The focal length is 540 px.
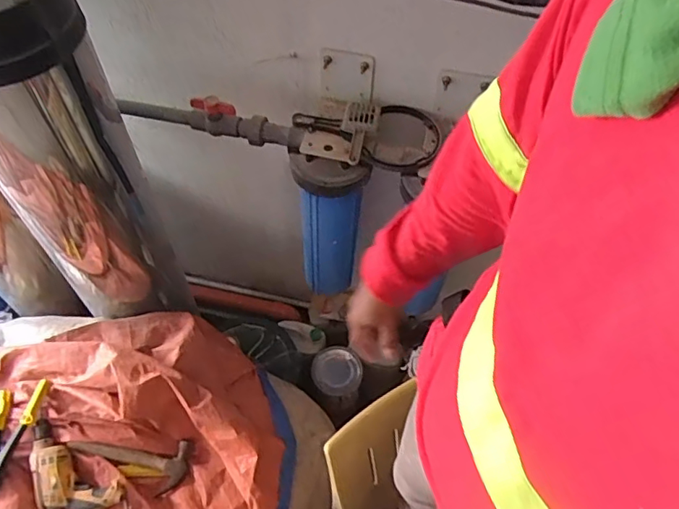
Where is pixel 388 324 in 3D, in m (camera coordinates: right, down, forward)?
(0.061, 0.087, 0.668)

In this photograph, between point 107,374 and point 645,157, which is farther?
point 107,374

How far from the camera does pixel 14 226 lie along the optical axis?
135.4cm

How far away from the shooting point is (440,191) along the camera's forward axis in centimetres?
51.2

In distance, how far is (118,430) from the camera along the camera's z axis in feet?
4.114

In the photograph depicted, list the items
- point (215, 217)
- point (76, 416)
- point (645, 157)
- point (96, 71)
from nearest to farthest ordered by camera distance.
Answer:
point (645, 157)
point (96, 71)
point (76, 416)
point (215, 217)

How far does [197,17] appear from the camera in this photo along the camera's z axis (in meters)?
1.045

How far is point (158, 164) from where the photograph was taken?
4.587 feet

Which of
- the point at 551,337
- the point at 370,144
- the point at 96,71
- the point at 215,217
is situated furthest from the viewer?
the point at 215,217

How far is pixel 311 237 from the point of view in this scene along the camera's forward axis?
50.89 inches

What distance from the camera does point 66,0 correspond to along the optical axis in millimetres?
813

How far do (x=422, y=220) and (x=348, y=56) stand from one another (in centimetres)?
66.3

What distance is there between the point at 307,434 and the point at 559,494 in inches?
45.55

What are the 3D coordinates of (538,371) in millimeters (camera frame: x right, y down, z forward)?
(97, 57, 262)

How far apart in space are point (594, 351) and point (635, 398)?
24mm

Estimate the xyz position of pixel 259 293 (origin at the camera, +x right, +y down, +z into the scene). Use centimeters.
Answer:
(-29.3, 14.5, 196.9)

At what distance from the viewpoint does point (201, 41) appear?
3.524ft

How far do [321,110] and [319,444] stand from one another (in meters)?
0.806

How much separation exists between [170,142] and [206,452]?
0.761m

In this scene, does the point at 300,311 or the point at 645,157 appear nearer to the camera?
the point at 645,157

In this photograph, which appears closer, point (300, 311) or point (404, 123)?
point (404, 123)

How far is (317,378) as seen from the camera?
1711 millimetres

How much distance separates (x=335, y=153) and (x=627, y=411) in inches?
36.40
